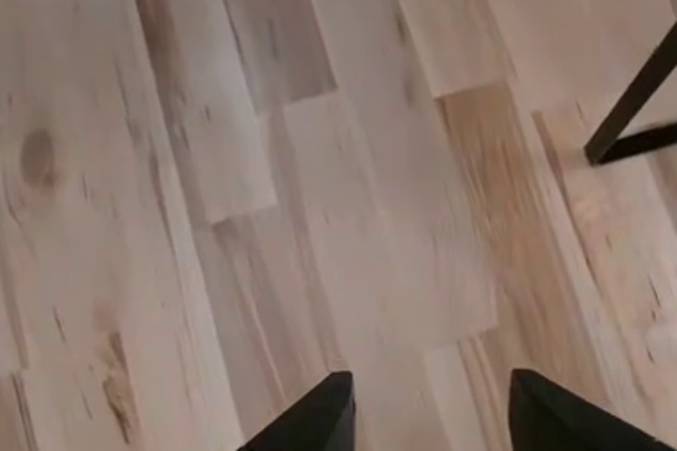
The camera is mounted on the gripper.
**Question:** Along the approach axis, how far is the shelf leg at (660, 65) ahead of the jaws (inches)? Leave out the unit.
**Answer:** 4.9

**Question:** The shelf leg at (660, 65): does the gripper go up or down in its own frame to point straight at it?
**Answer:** up

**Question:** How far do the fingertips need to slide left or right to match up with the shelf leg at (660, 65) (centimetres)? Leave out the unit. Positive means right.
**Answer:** 8.6

